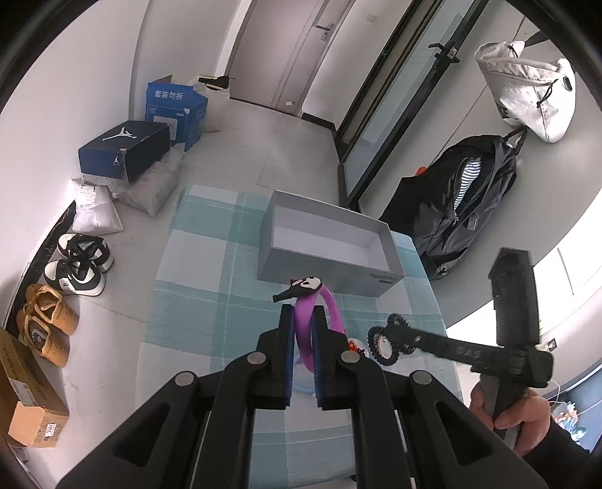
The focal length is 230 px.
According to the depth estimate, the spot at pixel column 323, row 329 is 3.8 in from the camera.
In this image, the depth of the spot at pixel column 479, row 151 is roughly 14.6 in.
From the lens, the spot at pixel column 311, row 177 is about 51.9 in away.
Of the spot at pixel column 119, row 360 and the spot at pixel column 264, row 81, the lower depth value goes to the spot at pixel column 119, row 360.
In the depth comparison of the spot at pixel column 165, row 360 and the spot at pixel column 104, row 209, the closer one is the spot at pixel column 165, row 360.
